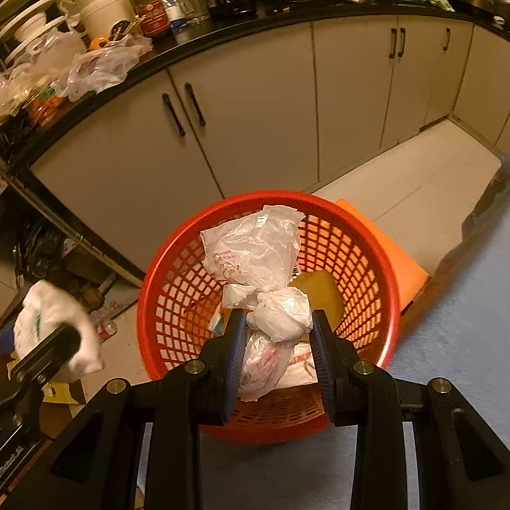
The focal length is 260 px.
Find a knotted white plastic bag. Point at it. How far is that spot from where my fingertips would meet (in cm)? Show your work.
Where the fingertips would meet: pixel (277, 320), depth ~ 12.9 cm
Knotted white plastic bag: pixel (276, 317), depth ~ 10.4 cm
Forward = object depth - fingertip depth = 10.4 - 12.9 = -2.5 cm
Right of the fingertips ~ -0.1 cm
Down from the fingertips ~ -0.8 cm
Straight-line distance = sqrt(forward**2 + right**2 + down**2) = sqrt((-2.5)**2 + (-0.1)**2 + (-0.8)**2) = 2.6 cm
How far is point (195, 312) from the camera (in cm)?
26.9
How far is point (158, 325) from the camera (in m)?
0.213
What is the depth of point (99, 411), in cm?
5.1
